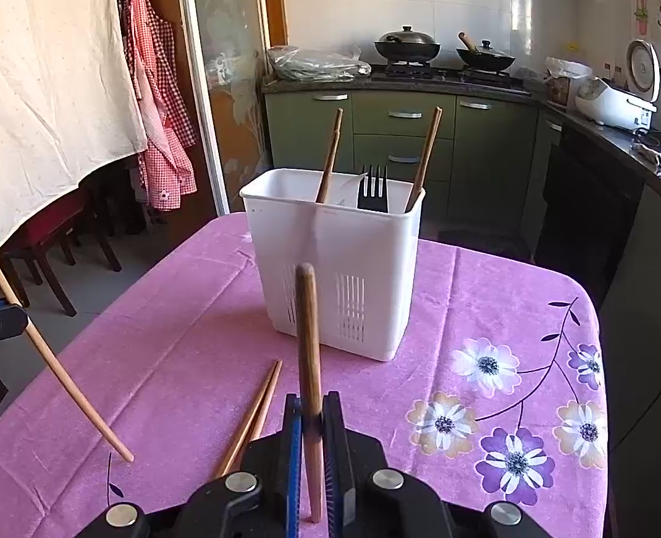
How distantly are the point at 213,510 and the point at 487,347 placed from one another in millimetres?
349

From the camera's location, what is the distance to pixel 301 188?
1.119 ft

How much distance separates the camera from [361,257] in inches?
11.30

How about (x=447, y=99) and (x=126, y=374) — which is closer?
(x=126, y=374)

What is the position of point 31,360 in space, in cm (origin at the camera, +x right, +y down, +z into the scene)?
(-135.2, 37.2, 129.3)

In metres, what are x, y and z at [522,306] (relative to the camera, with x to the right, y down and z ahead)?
(0.226, 0.038, 0.407)

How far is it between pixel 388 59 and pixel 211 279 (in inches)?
66.28

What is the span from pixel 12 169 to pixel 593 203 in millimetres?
1681

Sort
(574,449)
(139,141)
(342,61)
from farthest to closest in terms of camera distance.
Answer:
(342,61) > (139,141) > (574,449)

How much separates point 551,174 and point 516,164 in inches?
13.51

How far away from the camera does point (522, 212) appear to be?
1757 mm

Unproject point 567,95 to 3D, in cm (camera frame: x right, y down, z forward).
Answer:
(100.8, -76.8, 127.1)

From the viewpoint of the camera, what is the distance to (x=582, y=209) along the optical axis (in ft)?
3.532

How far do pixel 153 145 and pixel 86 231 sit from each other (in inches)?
62.10

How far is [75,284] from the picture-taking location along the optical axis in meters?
1.750

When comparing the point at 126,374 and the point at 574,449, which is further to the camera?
the point at 126,374

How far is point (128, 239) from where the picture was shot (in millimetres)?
2108

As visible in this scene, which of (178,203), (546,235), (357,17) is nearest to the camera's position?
(178,203)

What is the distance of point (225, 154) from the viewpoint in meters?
1.359

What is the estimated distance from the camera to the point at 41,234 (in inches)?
53.21

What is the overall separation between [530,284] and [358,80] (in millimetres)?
1462

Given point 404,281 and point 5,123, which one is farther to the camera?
point 5,123

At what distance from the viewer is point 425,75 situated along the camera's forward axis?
63.62 inches
